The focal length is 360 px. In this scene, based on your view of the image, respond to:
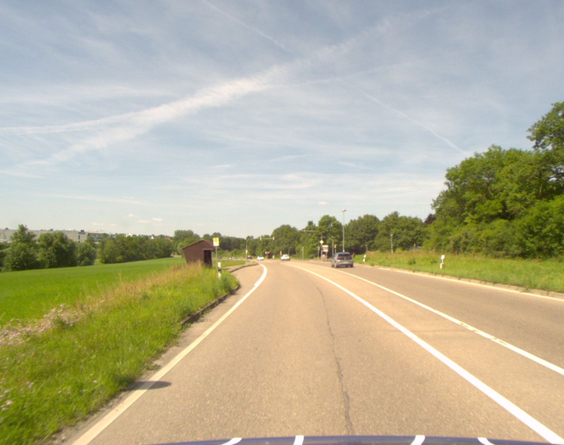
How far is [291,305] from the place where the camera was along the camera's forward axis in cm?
1109

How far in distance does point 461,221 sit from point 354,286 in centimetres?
3125

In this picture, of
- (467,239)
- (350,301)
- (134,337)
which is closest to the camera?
(134,337)

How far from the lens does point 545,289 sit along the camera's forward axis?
10143mm

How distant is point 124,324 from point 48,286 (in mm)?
29717

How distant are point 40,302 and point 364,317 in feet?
56.4

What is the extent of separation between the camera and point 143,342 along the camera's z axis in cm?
612

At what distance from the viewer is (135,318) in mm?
7786

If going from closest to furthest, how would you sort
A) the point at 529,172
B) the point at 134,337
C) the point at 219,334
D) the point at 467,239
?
the point at 134,337 → the point at 219,334 → the point at 529,172 → the point at 467,239

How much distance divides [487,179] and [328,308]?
3448cm

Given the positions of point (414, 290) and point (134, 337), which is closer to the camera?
point (134, 337)

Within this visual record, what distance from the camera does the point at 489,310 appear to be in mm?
8694

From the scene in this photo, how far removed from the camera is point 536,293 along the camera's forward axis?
34.4 feet

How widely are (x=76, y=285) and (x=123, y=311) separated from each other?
1068 inches

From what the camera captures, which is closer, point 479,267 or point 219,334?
point 219,334

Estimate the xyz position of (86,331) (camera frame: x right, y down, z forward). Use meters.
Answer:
(-3.83, 2.16, 7.03)

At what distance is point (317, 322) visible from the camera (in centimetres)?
817

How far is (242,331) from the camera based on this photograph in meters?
7.67

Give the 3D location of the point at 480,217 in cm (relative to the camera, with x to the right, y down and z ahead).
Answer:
(2006, -39, 3519)

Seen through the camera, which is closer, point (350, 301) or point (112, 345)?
point (112, 345)

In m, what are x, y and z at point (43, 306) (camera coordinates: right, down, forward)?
(-11.13, 4.00, 16.99)

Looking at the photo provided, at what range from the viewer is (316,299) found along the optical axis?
12.3 meters

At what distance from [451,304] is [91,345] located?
350 inches
